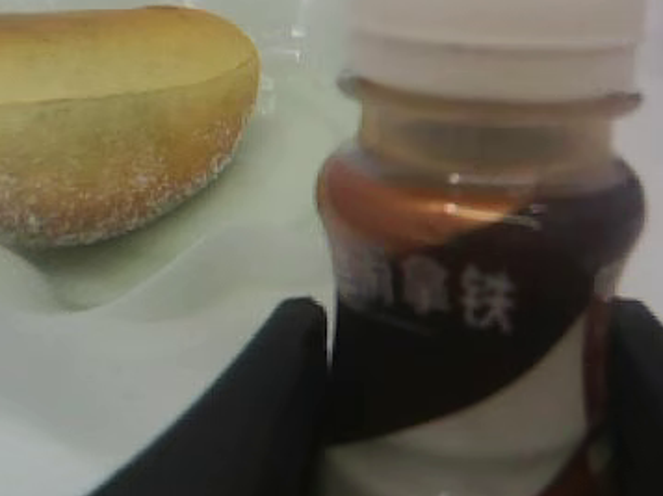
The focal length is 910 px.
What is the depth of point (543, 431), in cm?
9.1
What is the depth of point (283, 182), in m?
0.306
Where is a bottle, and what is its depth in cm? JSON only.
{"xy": [483, 205], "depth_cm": 8.7}
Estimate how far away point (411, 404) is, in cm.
8.9
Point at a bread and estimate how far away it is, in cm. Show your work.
Pixel: (49, 129)
Opposite edges: (49, 13), (61, 243)
Span in pixels = sqrt((61 - 49)**2 + (243 - 13)**2) = 230 px
True span ~ 6.5 cm
Distance from the camera = focal length * true span / span in pixels = 910 * 6.5 / 230 = 25.7 cm
